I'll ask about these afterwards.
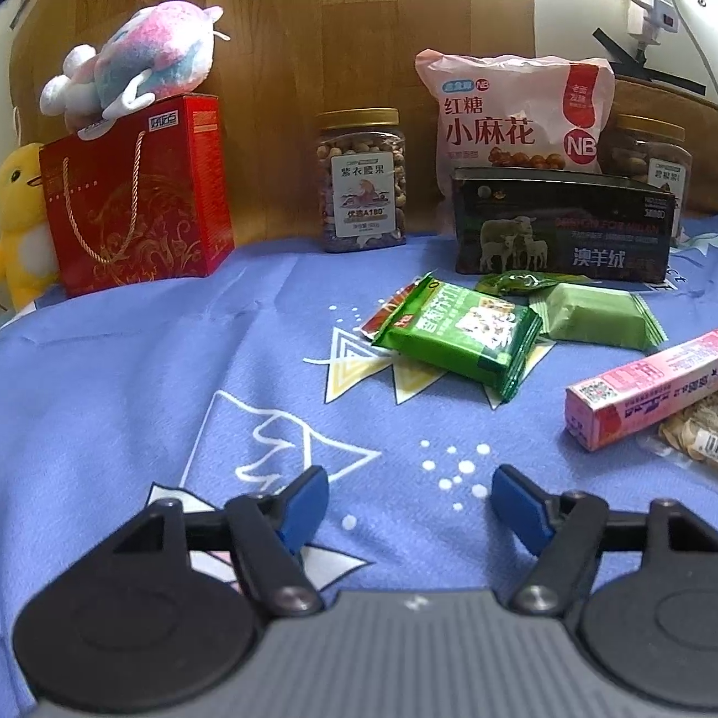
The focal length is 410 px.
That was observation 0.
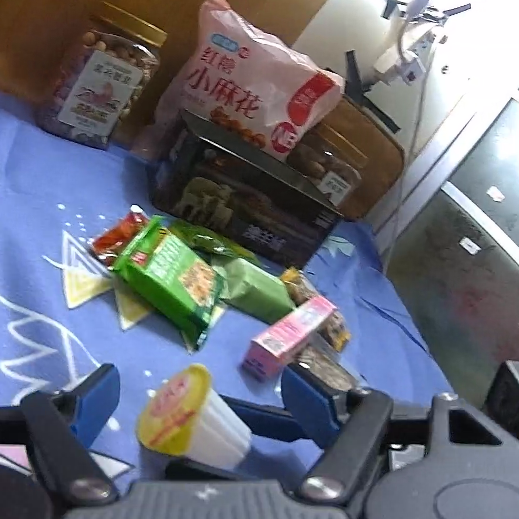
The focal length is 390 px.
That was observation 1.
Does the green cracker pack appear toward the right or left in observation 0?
right

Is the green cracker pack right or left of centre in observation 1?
left

